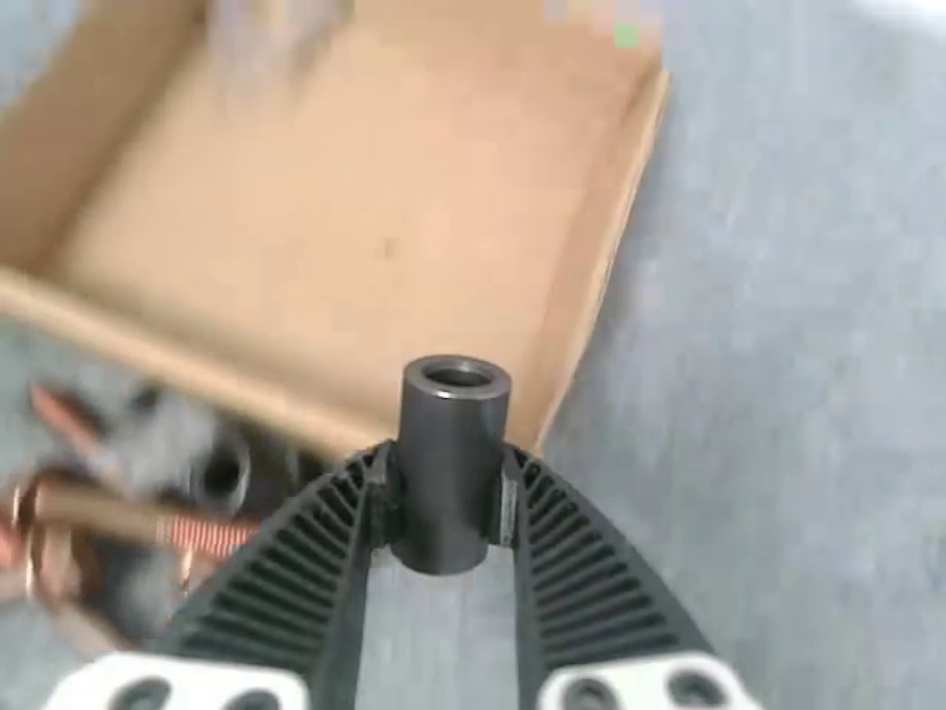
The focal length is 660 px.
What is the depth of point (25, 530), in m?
0.172
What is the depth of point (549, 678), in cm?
7.8
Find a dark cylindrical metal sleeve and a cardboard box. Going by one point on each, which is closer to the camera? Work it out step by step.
Dark cylindrical metal sleeve: at (454, 398), depth: about 10.6 cm
Cardboard box: at (395, 206), depth: about 23.8 cm
Depths: 10.6 < 23.8
Answer: dark cylindrical metal sleeve
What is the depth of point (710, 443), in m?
0.231
